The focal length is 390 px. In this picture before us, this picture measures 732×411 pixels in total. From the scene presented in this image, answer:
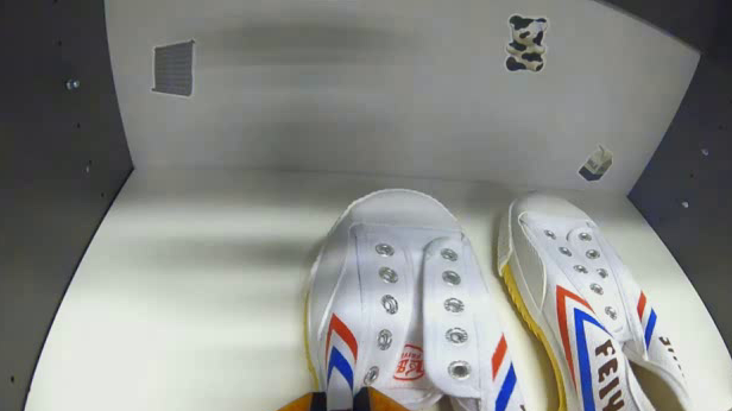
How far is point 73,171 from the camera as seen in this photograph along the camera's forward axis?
0.176 meters

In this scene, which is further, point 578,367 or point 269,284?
point 269,284

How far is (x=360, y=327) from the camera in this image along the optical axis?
0.149 m

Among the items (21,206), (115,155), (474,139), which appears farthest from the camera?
(474,139)

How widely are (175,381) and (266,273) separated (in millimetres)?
82

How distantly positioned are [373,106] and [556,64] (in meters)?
0.151

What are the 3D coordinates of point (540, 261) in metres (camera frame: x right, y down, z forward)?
(0.098, 0.035, 0.196)

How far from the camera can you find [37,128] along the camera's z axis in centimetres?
13.6

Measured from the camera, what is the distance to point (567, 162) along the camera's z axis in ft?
1.062

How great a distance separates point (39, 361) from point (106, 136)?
17.4 centimetres

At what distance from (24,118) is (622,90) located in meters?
0.425

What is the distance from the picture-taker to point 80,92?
0.566 ft

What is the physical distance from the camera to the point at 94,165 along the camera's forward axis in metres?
0.202

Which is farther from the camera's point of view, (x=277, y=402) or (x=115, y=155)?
(x=115, y=155)

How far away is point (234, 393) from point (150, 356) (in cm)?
4.5

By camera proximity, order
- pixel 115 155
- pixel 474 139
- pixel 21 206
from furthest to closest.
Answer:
1. pixel 474 139
2. pixel 115 155
3. pixel 21 206

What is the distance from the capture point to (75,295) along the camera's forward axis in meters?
0.159

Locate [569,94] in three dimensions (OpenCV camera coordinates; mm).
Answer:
(170, -105, 271)

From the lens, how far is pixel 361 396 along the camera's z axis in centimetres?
12.3

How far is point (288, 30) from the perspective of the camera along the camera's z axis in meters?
0.216

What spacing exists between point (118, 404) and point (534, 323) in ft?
0.690

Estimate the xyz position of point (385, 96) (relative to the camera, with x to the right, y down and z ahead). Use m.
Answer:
(0.015, -0.088, 0.261)

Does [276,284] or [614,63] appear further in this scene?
[614,63]
